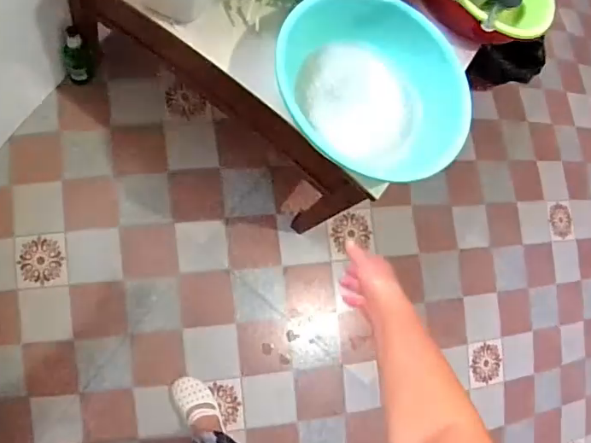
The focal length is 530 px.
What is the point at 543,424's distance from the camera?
1.626 m

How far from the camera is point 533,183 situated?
181.4 centimetres

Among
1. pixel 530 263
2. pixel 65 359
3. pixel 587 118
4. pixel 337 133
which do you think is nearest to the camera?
pixel 337 133

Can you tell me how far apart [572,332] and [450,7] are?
128.0 cm

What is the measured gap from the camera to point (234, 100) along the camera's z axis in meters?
1.474

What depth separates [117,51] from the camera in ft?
4.663

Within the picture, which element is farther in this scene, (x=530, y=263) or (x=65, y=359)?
(x=530, y=263)

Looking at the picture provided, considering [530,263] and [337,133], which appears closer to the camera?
[337,133]

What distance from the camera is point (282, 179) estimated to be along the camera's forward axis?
4.973 feet

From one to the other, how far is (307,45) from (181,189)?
0.642 meters

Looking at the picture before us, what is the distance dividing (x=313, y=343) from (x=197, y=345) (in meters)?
0.326

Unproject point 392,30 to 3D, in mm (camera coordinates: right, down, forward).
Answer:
(201, -365, 961)

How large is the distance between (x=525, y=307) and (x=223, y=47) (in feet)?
4.378

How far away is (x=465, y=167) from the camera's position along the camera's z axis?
67.98 inches

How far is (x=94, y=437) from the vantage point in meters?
1.190

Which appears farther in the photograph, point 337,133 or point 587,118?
point 587,118

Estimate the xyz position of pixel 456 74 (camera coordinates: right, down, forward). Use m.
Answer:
(0.324, -0.285, 0.968)

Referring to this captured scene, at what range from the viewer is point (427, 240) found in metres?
1.608

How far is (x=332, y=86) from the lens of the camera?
0.976 metres

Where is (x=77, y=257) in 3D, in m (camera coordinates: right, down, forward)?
(-0.565, 0.089, 1.283)

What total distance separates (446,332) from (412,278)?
194 millimetres

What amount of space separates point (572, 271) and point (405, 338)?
62.93 inches

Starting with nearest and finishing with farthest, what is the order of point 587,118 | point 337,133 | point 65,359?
point 337,133 → point 65,359 → point 587,118
